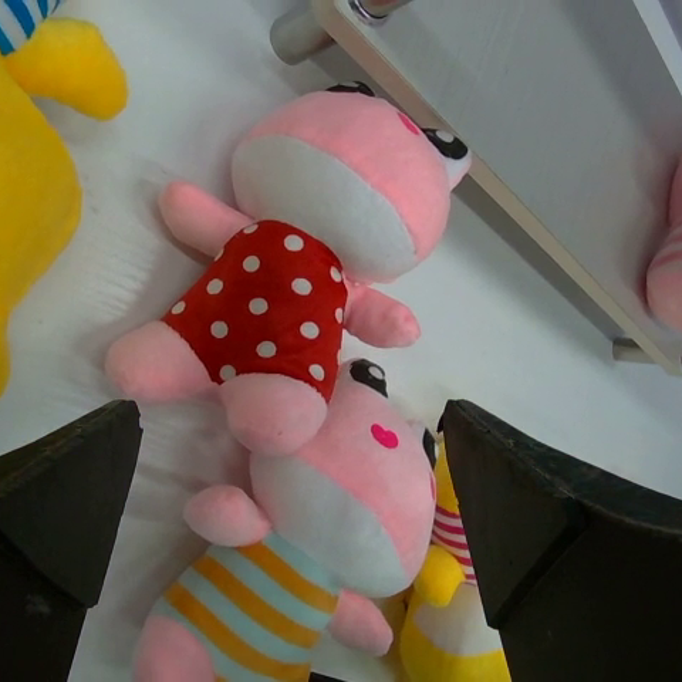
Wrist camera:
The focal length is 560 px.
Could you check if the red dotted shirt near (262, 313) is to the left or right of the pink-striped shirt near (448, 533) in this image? Left
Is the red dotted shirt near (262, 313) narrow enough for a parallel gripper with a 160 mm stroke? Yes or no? Yes
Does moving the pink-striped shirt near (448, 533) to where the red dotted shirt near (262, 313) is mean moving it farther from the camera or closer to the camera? Closer
